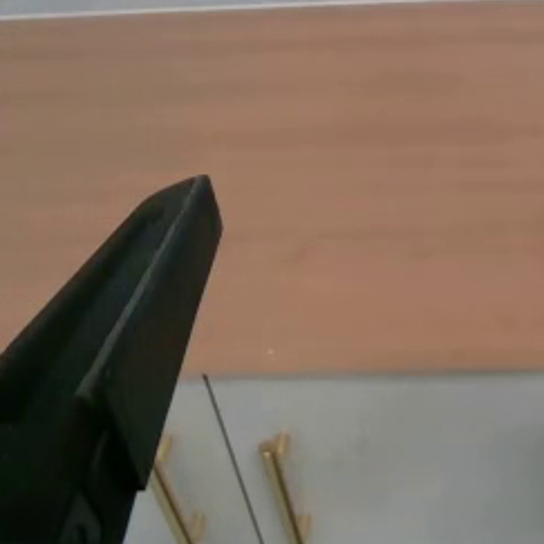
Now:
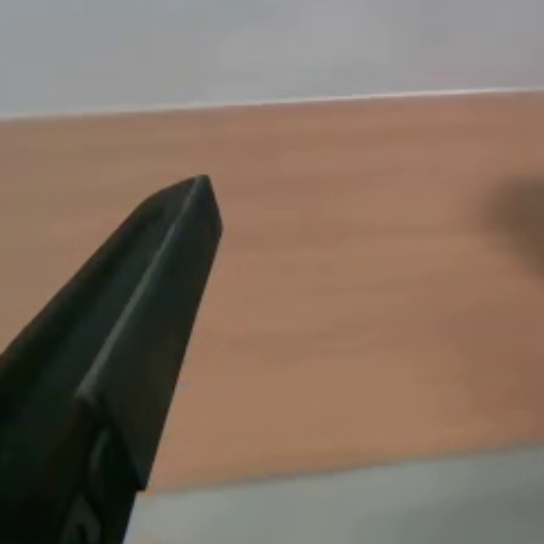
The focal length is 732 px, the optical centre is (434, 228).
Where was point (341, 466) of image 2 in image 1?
[475, 368]
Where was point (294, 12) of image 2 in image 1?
out of view
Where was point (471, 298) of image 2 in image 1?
out of view
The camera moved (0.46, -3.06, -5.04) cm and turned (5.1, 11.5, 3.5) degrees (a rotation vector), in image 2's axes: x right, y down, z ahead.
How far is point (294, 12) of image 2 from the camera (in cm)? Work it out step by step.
Same point in image 1: out of view, so can't triangulate
Depth ≈ 89.0 cm
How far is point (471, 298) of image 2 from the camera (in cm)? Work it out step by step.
Same point in image 1: out of view, so can't triangulate
Depth ≈ 57.8 cm
